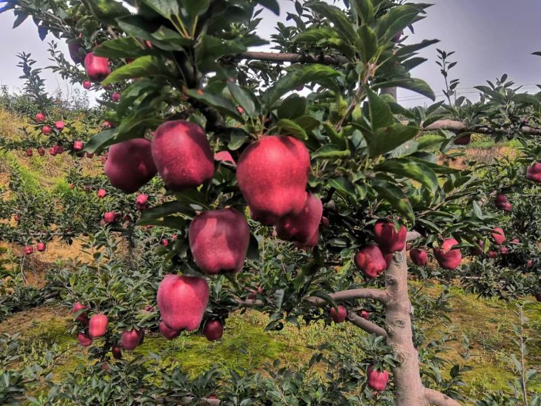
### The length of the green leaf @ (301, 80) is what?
8.7 cm

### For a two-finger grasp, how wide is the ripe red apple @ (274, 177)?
7.8 cm

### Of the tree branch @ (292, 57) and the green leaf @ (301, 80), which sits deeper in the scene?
the tree branch

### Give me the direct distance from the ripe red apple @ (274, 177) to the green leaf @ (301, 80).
11.2 cm

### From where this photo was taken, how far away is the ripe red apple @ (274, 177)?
49.9 cm

